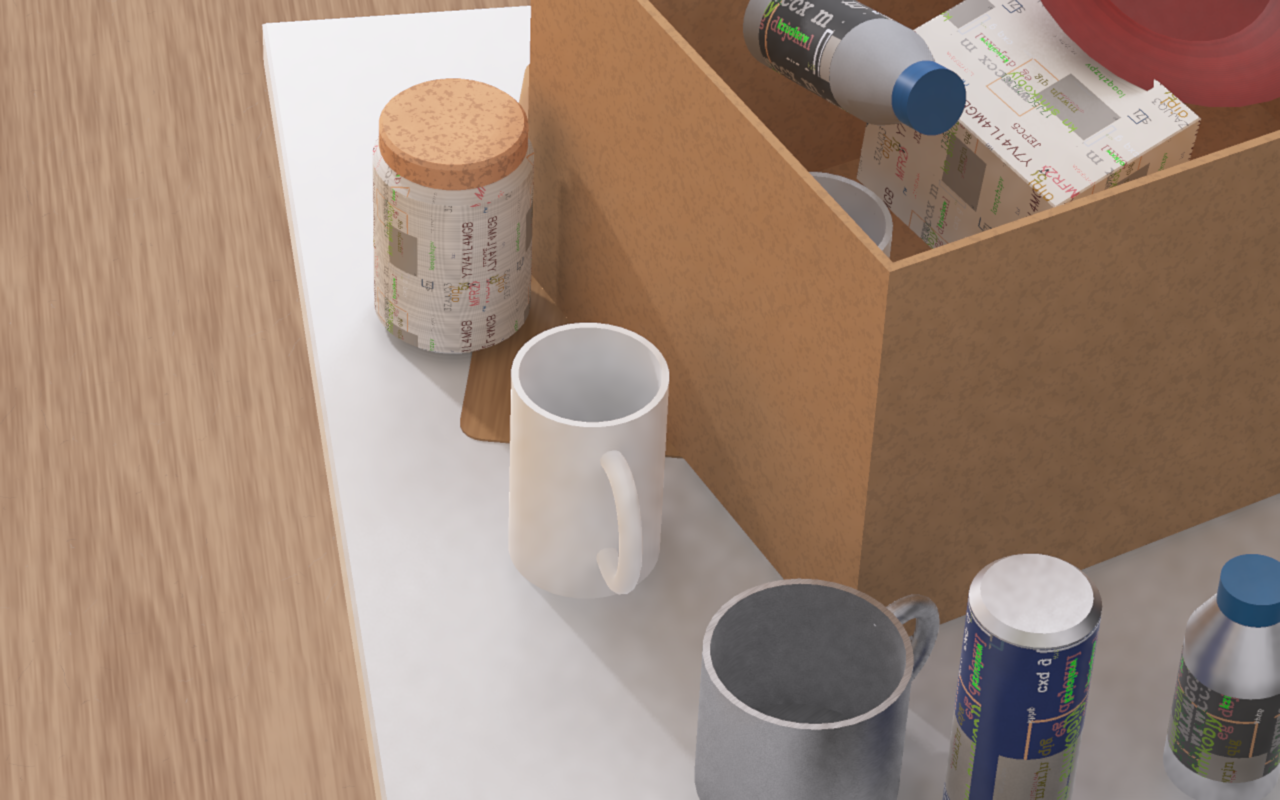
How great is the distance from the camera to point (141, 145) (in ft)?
11.392

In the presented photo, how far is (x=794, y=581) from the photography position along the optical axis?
1.653m

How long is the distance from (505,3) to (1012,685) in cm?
215.2

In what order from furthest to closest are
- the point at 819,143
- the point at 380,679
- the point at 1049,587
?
the point at 819,143, the point at 380,679, the point at 1049,587

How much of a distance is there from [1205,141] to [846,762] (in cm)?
52.6

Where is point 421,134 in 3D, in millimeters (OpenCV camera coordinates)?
(-100, -121, 1806)

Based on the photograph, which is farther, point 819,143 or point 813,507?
point 819,143

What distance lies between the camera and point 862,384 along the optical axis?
1.631 meters

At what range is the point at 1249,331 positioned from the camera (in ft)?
5.664

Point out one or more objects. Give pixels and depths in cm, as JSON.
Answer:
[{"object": "mug", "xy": [808, 679], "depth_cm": 169.0}]

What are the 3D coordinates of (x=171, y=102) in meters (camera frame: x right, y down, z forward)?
(-0.417, -0.265, 3.520)

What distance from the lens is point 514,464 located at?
1.726 m

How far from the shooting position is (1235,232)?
1678mm

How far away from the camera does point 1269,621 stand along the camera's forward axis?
1.611 m

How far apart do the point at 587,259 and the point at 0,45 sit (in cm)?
183.2

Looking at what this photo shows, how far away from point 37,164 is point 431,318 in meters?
1.666

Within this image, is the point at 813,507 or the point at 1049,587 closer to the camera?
the point at 1049,587

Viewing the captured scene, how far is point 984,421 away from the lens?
1670 mm
